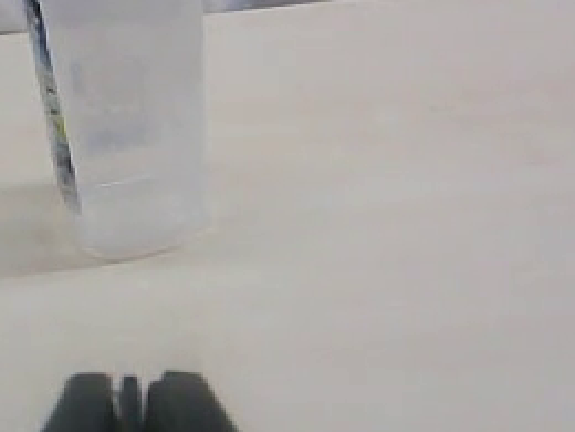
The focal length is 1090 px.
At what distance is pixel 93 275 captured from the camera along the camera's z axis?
45.1cm

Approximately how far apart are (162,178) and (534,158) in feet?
0.60

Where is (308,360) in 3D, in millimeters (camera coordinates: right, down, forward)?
(7, 53, 406)

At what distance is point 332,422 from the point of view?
0.38 metres

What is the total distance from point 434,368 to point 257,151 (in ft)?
0.56

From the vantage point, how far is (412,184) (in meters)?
0.51

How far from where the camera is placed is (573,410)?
0.39 m

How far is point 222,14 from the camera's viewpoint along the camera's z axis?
68.3cm

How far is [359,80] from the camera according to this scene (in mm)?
598

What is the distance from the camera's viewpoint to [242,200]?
1.639 feet

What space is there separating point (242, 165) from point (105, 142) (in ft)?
0.35

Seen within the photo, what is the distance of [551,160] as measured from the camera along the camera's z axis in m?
0.53

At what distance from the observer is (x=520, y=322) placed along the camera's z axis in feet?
1.40

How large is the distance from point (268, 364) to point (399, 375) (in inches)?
1.85

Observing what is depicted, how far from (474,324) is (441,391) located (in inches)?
1.62

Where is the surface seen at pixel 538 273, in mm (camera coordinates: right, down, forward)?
(99, 23, 452)

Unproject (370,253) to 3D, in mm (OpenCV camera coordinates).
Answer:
(34, 16, 464)
